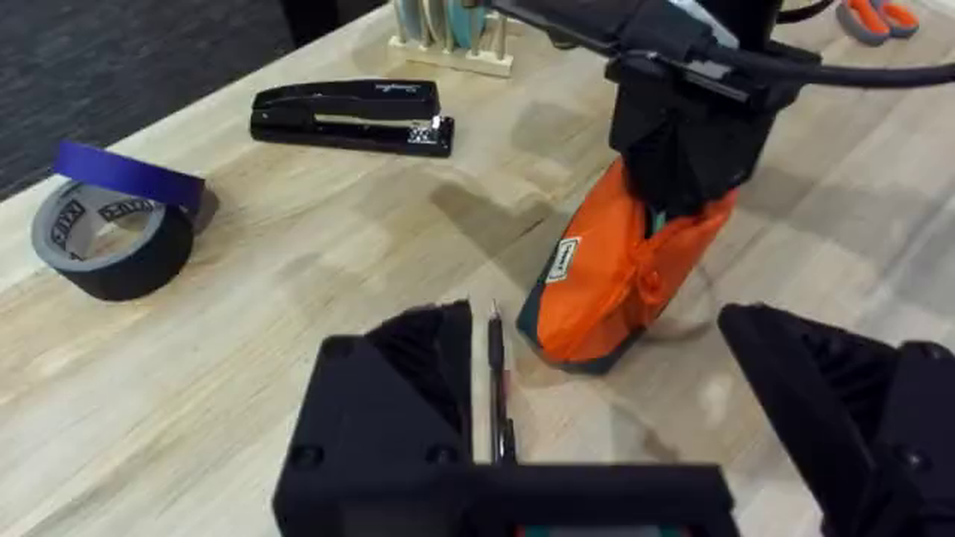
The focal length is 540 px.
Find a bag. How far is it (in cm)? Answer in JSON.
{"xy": [620, 278], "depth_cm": 33.6}
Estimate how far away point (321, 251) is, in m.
0.45
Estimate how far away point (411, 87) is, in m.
0.45
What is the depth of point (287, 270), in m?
0.44
